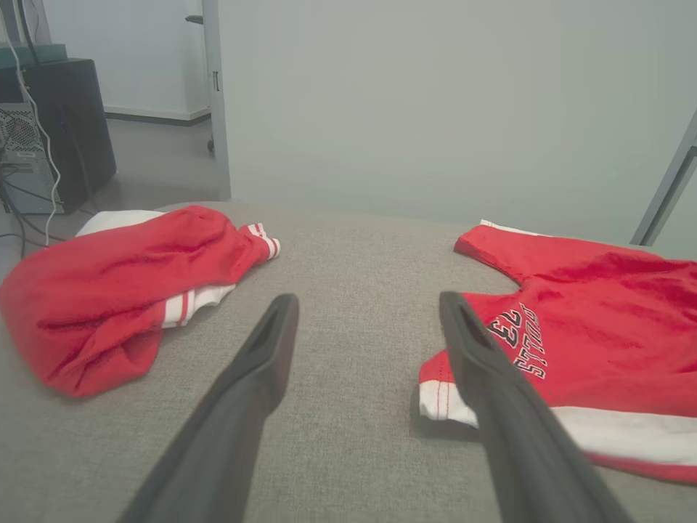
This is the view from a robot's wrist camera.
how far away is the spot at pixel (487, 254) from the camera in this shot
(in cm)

37.7cm

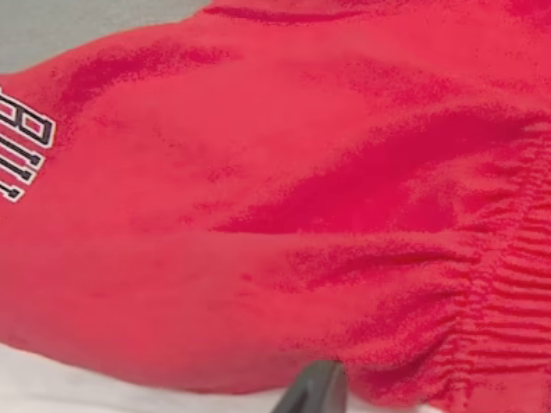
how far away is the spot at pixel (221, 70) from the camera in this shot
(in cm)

25.1cm

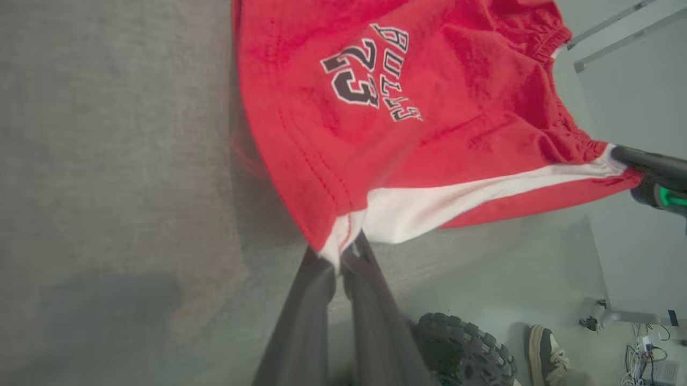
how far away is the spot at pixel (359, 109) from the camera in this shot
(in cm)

13.6cm

